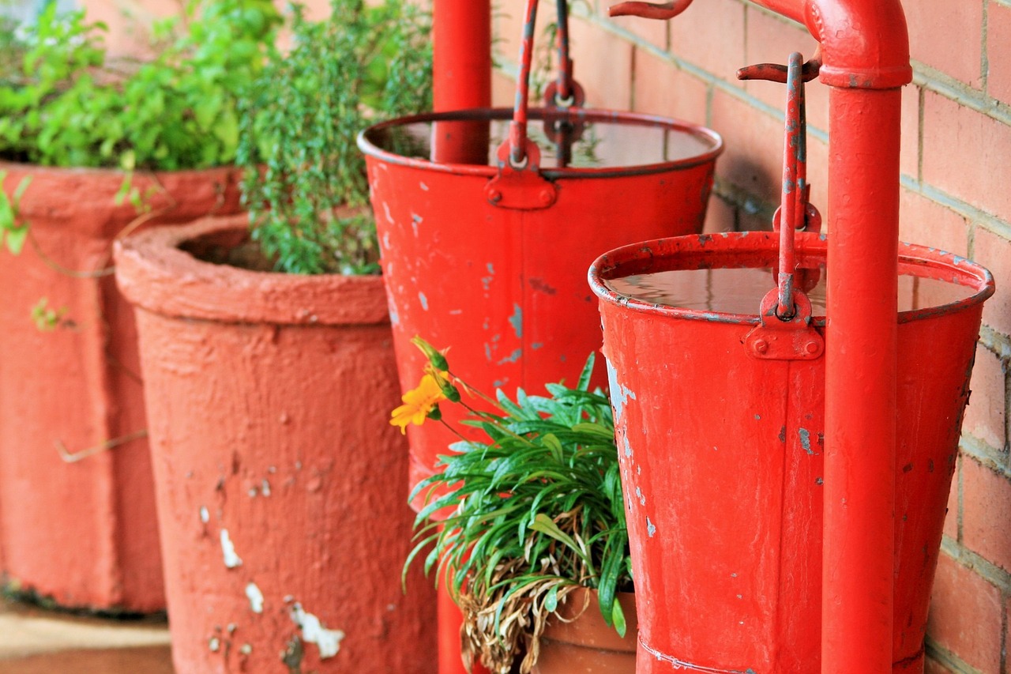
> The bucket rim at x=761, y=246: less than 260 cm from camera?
yes
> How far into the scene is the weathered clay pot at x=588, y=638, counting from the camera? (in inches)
It's roughly 58.8 in from the lens.
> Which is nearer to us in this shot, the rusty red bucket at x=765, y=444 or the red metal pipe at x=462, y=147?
The rusty red bucket, I think.
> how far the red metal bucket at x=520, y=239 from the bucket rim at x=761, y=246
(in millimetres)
Around 242 mm, point to point.
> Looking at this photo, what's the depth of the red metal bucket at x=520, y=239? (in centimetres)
It's 158.1 cm away.
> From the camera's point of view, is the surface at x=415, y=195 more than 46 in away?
yes
